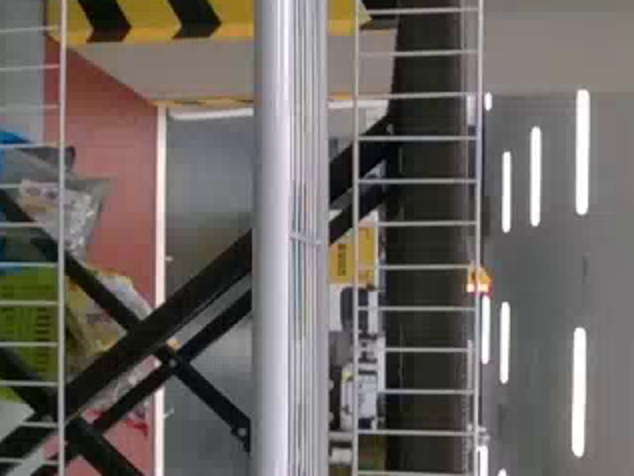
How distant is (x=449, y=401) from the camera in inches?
19.84

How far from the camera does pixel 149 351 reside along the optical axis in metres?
0.672

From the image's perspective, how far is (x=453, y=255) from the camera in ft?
1.676

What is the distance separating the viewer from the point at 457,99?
51.8cm

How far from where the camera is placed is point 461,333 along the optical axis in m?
0.505

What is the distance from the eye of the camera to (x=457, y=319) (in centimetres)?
50.8

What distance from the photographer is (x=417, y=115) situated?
0.526 metres

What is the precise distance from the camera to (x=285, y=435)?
0.809ft

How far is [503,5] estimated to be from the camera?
1.506 metres
